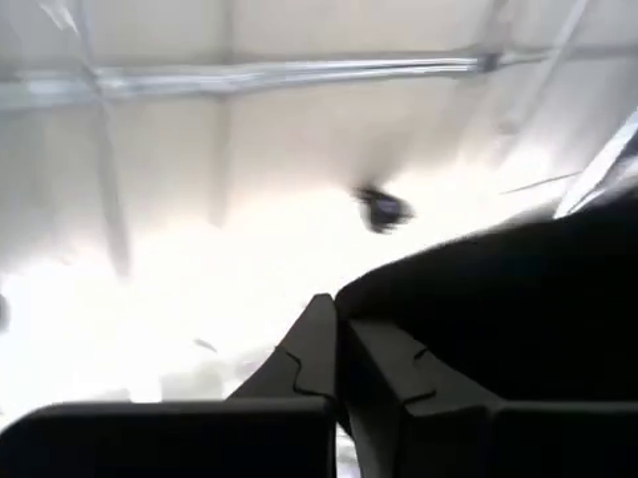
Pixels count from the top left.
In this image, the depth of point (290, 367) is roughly 2.7 in.
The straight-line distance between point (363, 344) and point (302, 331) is 0.5 in.
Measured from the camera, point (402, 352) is 2.9 in away.
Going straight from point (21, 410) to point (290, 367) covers 106.3 in.
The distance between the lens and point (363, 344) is 3.2 in.
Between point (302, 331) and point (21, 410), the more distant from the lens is point (21, 410).
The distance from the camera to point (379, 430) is 2.9 in.
